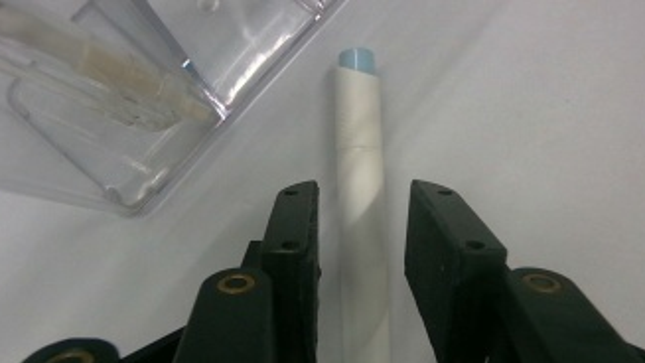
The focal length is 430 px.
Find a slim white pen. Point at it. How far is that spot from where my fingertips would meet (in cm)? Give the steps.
Where the fingertips would meet: at (352, 218), depth ≈ 10.8 cm
Slim white pen: at (363, 281), depth ≈ 11.7 cm
Forward = object depth − fingertip depth = 11.7 − 10.8 = 0.9 cm
Right of the fingertips ≈ 0.4 cm
Down from the fingertips ≈ 1.7 cm
Straight-line distance = √(forward² + right² + down²) = √(0.9² + 0.4² + 1.7²) = 2.0 cm
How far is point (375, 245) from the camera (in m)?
0.12
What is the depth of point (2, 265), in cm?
12.8
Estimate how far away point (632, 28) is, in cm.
12.9
